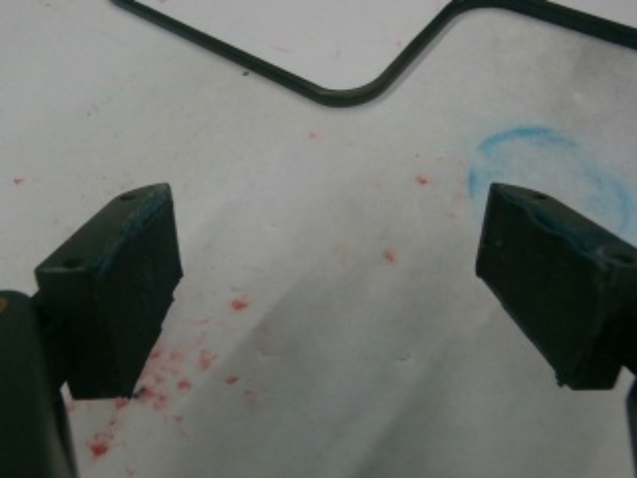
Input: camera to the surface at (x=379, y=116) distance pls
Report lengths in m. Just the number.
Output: 0.154
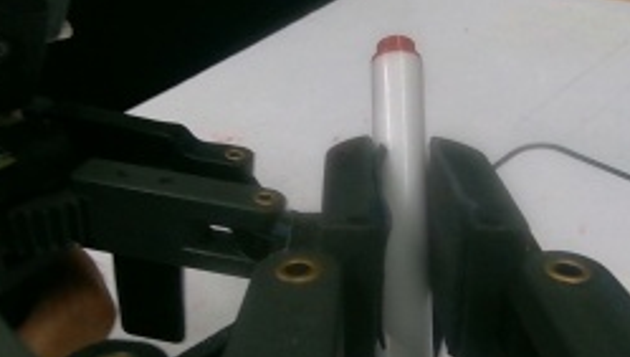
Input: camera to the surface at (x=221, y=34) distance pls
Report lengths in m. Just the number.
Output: 1.138
